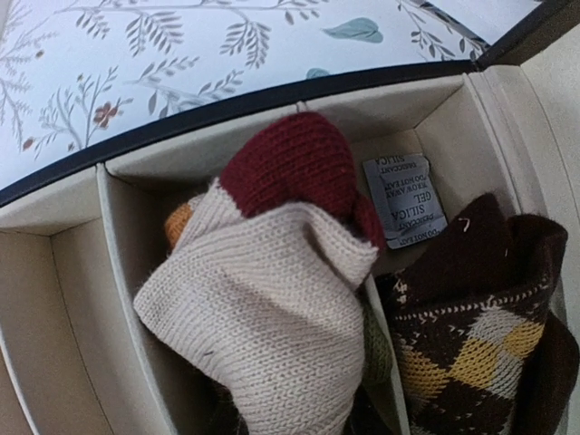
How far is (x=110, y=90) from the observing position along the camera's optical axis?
0.125m

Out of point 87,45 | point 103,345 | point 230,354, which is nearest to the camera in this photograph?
point 230,354

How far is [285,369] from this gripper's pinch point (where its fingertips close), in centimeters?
4.5

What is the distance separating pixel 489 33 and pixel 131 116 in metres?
0.178

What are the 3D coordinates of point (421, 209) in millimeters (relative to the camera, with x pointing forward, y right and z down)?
(116, 52, -2)

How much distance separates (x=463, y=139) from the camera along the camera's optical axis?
9.5 centimetres

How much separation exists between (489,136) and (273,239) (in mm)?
76

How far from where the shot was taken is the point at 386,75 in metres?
0.083

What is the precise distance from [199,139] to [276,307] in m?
0.046

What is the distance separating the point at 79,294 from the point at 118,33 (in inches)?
5.24

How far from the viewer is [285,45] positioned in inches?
5.27

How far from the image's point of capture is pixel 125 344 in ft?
0.334

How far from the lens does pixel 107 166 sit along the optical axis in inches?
2.90

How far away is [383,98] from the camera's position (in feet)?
0.275

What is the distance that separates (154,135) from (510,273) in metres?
0.097

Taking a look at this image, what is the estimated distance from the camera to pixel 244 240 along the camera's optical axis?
0.205 feet

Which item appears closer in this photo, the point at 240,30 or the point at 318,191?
the point at 318,191

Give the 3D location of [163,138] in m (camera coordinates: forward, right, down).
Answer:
(0.074, -0.033, -0.020)

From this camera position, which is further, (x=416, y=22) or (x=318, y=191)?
(x=416, y=22)

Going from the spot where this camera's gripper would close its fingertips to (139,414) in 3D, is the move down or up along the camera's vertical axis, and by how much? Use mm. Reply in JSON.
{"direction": "down", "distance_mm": 30}

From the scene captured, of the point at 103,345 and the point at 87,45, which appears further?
the point at 87,45

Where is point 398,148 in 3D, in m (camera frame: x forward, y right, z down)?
(0.118, 0.043, -0.027)

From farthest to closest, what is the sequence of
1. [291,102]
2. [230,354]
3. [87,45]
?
[87,45], [291,102], [230,354]

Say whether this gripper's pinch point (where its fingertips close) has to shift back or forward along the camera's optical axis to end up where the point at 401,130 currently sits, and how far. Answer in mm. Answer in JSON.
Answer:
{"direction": "forward", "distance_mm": 23}

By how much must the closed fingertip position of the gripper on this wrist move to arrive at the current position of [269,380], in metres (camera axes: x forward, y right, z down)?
(-0.039, -0.006, -0.020)

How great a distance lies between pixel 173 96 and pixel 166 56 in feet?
0.081

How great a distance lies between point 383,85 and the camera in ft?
0.269
